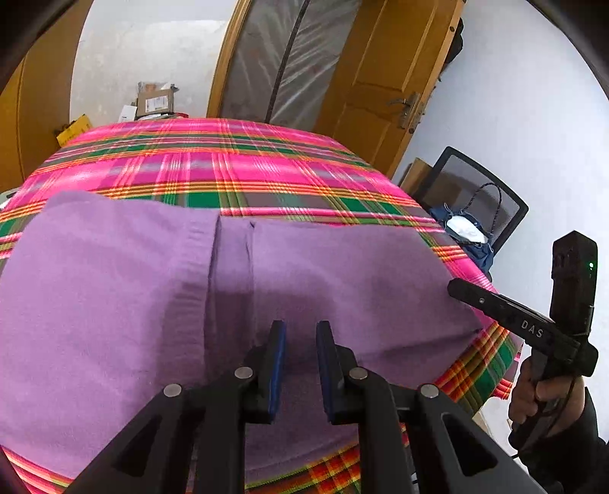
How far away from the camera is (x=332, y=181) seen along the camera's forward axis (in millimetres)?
362

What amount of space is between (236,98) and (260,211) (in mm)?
1558

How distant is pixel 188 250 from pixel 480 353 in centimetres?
27.7

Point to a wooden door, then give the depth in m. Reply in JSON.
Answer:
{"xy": [380, 76], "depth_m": 0.844}

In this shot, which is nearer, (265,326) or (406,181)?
(265,326)

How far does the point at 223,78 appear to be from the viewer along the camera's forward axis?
944 mm

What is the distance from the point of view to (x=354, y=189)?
0.36 m

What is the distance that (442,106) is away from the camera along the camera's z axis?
0.81 meters

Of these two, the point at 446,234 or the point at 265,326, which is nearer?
the point at 265,326

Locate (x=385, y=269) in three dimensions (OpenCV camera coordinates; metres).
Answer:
(0.076, 0.002, 0.206)

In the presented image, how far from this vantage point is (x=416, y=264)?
22.1 centimetres

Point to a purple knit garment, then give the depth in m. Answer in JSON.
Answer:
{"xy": [342, 274], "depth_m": 0.187}

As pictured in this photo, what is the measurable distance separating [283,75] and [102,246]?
69.04 inches

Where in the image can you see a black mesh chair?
(472, 188)

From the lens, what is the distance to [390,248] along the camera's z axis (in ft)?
0.75

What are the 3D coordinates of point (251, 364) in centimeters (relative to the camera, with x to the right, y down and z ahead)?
(-2.2, 4.2, 9.3)

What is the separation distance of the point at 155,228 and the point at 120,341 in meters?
0.08

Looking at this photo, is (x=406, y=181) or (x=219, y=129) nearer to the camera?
(x=219, y=129)

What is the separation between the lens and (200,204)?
0.22 meters

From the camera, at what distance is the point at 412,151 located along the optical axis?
41.69 inches
